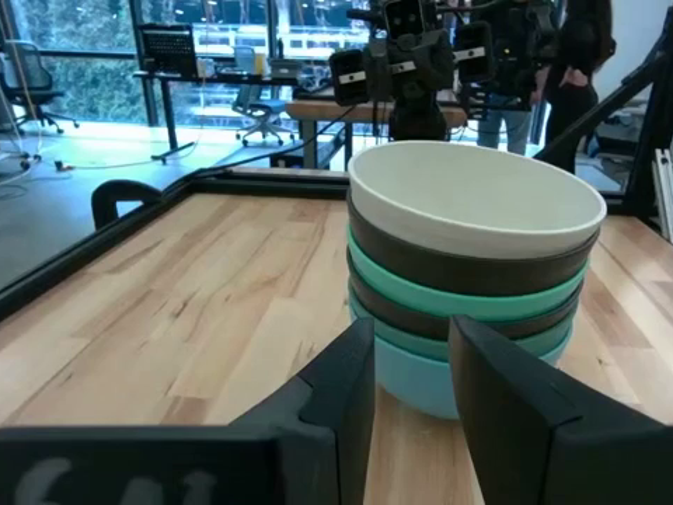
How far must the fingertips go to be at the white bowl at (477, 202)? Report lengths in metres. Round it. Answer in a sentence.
From the fingertips, the distance to the white bowl at (477, 202) comes to 0.24 metres.
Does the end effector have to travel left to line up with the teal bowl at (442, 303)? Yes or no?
no
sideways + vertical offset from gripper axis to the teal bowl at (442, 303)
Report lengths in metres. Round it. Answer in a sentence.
To center the teal bowl at (442, 303) on the tool axis, the gripper moves 0.03 metres right and 0.05 metres down.
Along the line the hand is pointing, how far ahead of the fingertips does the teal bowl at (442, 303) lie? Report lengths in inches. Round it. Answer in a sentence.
Projected onto the approach axis, the distance from the fingertips to the teal bowl at (442, 303) comes to 4 inches.
